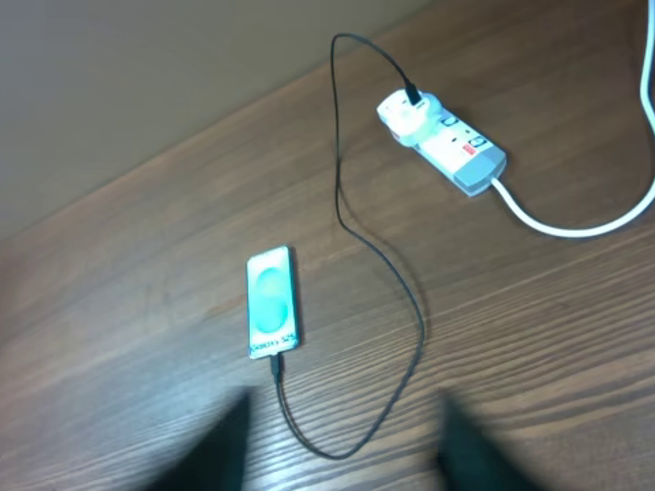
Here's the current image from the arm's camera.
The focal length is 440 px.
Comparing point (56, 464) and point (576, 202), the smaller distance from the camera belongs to point (576, 202).
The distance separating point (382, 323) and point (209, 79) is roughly 0.53 m.
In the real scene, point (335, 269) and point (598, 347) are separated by 0.31 m, point to point.
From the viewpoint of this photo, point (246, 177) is 0.73 m away.
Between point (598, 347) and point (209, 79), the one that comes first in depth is point (598, 347).
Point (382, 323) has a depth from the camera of 0.51 m.
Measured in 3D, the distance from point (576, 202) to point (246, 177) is 0.48 m.
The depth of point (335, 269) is 0.57 m.
